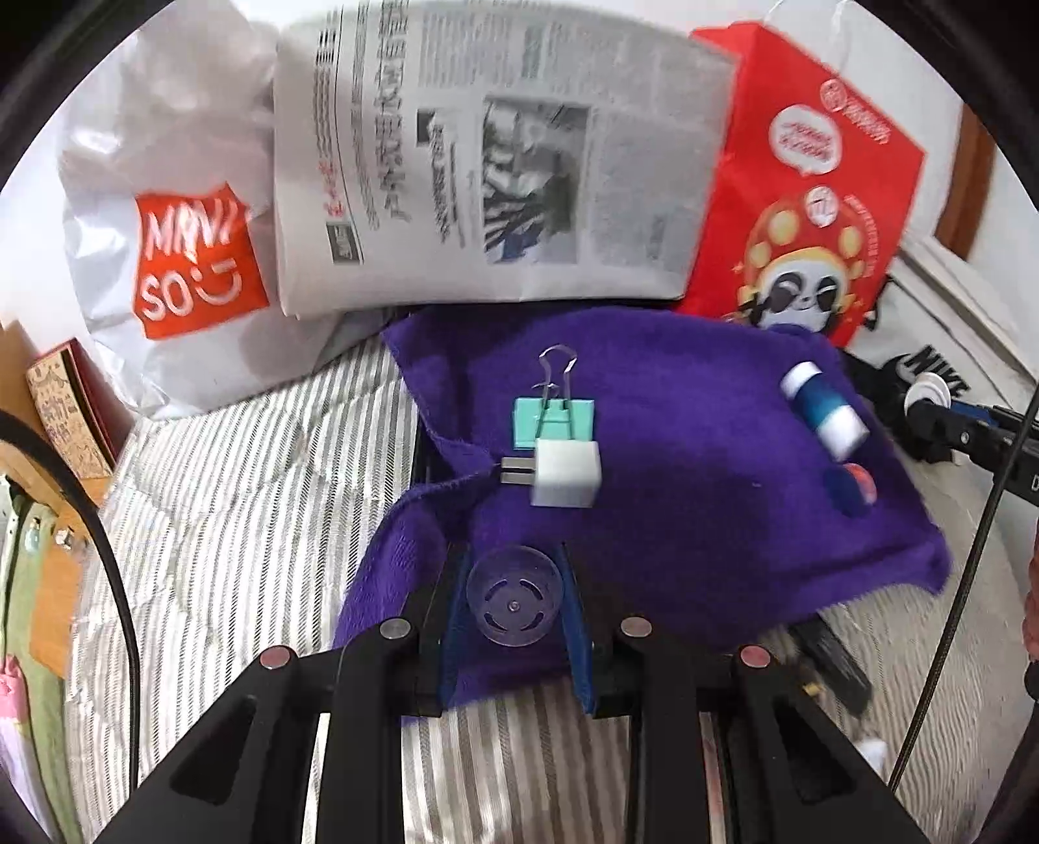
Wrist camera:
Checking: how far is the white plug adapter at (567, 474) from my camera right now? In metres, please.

0.172 metres.

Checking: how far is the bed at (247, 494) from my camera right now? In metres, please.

0.188 metres.

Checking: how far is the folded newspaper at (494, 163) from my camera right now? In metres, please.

0.177 metres.

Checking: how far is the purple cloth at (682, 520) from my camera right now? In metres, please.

0.190 metres.

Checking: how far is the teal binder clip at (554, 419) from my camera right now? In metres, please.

0.208 metres.

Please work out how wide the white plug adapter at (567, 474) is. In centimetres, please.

3.0 centimetres.

